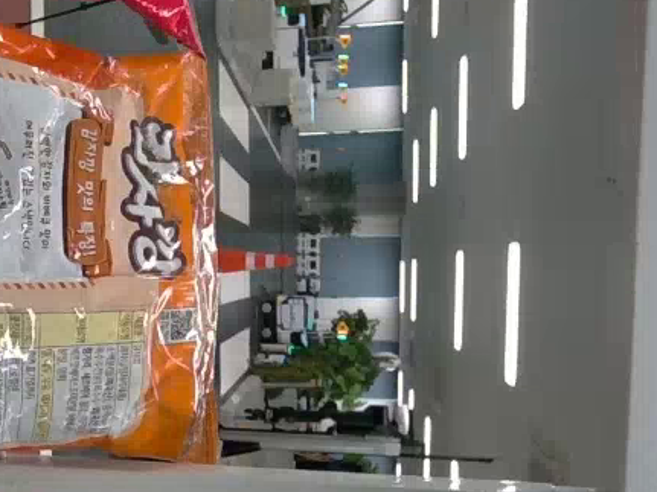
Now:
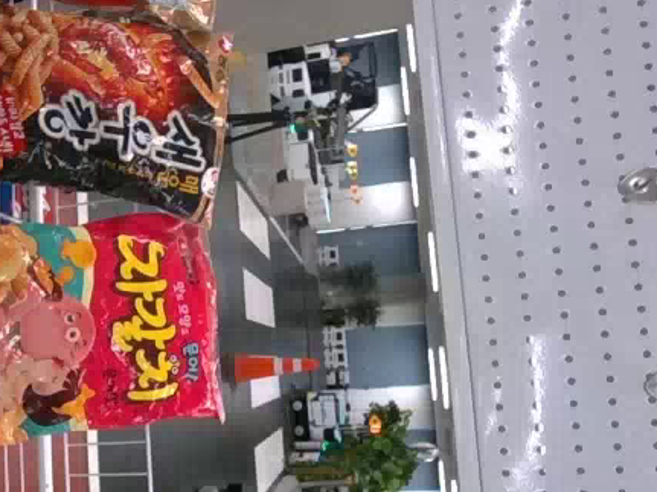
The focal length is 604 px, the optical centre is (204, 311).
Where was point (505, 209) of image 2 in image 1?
out of view
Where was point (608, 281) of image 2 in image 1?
out of view
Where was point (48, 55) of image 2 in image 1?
out of view
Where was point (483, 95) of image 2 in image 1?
out of view
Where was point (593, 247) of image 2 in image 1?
out of view
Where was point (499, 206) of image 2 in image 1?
out of view
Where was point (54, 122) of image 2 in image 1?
out of view
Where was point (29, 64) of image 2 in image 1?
out of view
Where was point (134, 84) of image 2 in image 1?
out of view
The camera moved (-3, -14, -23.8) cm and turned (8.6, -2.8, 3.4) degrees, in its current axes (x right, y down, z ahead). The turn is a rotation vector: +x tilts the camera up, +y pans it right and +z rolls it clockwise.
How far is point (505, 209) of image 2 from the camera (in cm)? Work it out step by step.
Same point in image 1: out of view, so can't triangulate
Estimated depth ≈ 44.7 cm
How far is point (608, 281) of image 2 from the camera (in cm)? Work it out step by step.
Same point in image 1: out of view, so can't triangulate
Estimated depth ≈ 42.8 cm
